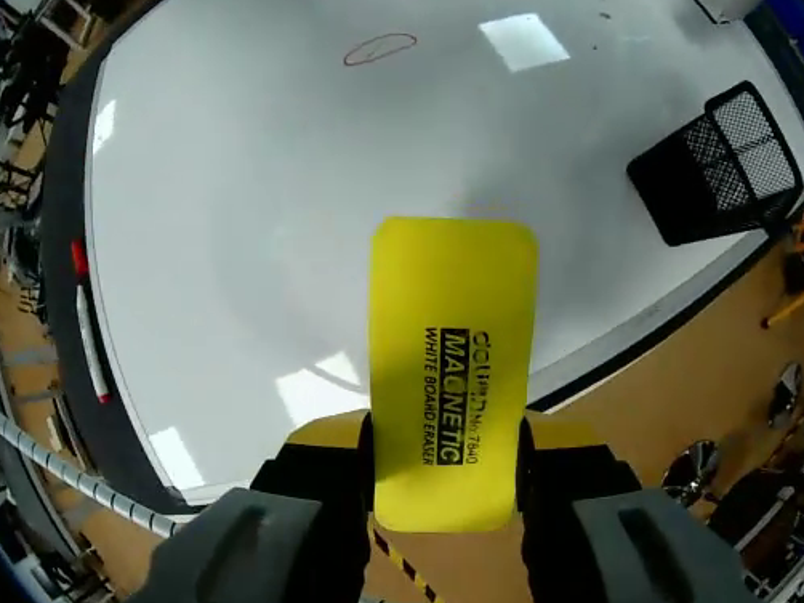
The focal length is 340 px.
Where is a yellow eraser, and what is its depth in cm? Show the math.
Pixel: (454, 281)
Endpoints: (370, 375), (527, 375)
Apparent size = 527 − 370 = 157 px
True size ≈ 4.3 cm
Distance = focal length × true size / apparent size = 340 × 4.3 / 157 = 9.3 cm
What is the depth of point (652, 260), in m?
0.211
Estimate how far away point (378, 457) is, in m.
0.085
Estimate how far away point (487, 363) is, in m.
0.087
